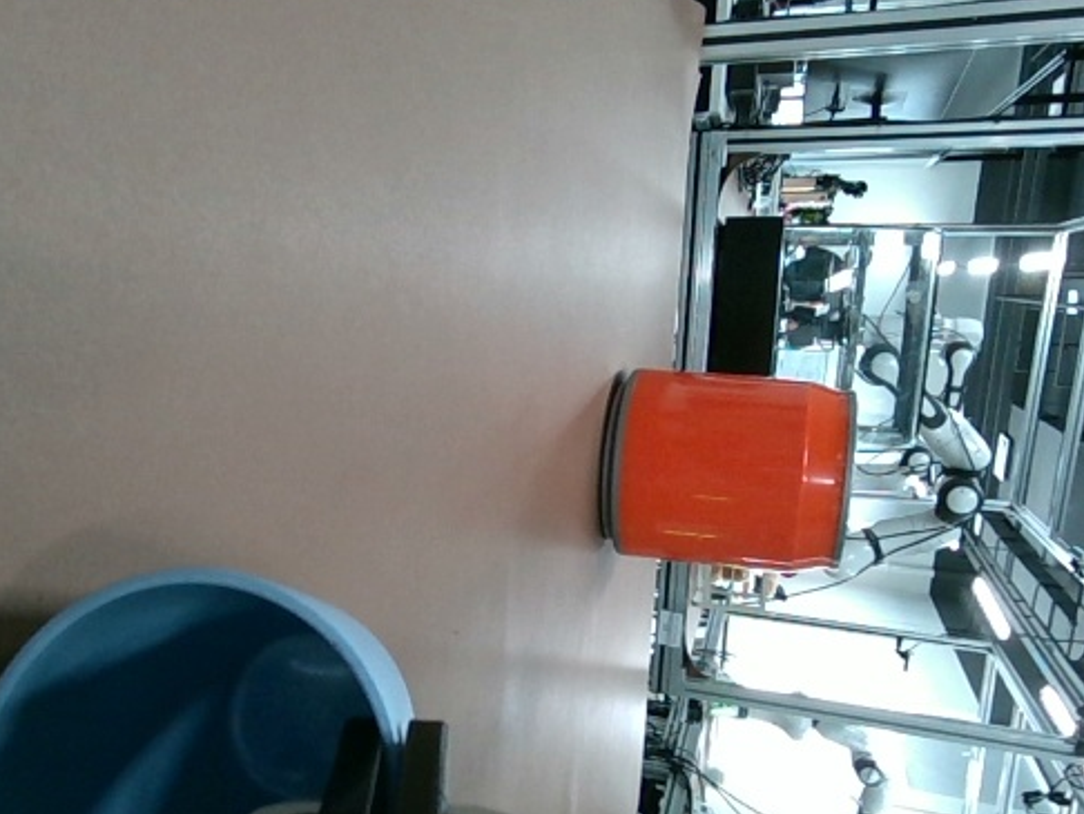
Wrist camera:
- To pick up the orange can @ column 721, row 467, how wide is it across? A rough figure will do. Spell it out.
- Twenty centimetres.
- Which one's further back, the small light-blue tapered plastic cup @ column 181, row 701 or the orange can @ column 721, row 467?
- The orange can.
